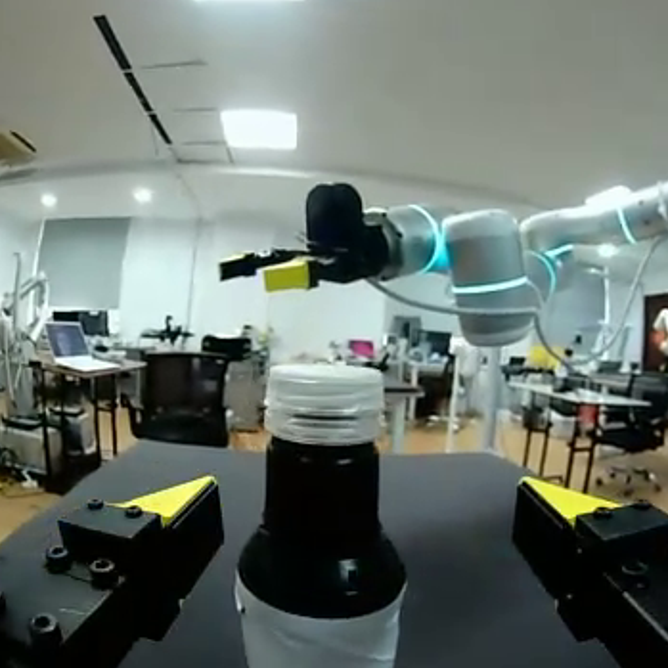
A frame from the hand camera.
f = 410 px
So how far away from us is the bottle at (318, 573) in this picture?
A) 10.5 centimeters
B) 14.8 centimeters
A) 10.5 centimeters
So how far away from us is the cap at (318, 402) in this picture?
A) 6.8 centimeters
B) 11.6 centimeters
B) 11.6 centimeters
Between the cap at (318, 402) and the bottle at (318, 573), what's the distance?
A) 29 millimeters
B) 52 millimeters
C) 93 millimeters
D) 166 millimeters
B) 52 millimeters
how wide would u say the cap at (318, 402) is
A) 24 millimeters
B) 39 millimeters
A) 24 millimeters
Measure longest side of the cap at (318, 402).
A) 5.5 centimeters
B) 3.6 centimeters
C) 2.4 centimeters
B) 3.6 centimeters
